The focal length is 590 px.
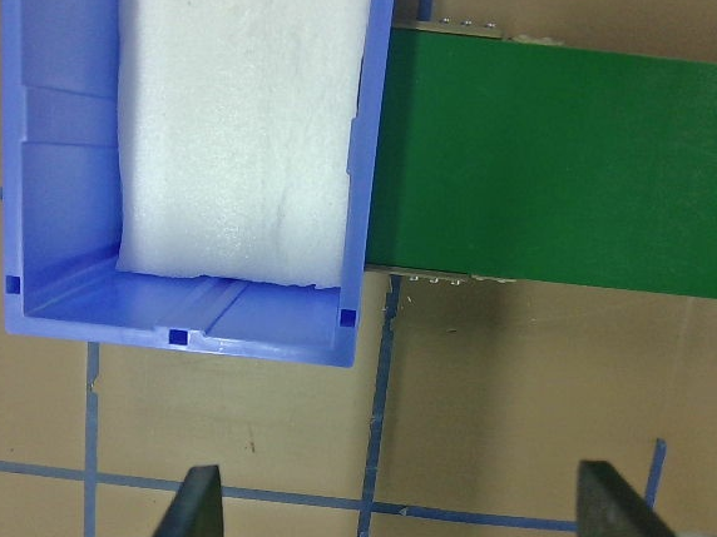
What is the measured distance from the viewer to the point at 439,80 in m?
0.380

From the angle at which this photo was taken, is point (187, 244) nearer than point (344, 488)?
Yes

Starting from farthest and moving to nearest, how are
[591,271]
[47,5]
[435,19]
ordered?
1. [435,19]
2. [591,271]
3. [47,5]

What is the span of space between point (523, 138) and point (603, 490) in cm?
30.0

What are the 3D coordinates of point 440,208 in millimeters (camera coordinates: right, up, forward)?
(55, 41, 396)

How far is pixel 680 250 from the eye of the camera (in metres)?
0.397

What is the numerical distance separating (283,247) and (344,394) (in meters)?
0.140

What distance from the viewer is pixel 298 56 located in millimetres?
407

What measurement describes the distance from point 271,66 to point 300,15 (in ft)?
0.130

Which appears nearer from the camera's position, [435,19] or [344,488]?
[435,19]

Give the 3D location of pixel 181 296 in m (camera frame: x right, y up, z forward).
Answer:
(-0.123, -0.019, 0.407)

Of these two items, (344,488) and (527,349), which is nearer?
(527,349)

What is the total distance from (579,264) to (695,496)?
0.877ft

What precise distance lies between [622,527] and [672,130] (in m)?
0.341

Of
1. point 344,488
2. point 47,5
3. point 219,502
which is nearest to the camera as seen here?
point 219,502

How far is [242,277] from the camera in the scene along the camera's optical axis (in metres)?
0.439

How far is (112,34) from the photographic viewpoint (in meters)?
0.410

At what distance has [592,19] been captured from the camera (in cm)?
42.3

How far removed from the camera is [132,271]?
43.8 cm

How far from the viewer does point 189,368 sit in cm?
48.6

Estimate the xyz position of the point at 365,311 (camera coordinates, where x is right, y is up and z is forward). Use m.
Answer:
(0.006, -0.034, 0.471)

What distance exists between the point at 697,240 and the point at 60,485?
54.8 cm

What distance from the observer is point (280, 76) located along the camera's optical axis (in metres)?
0.410
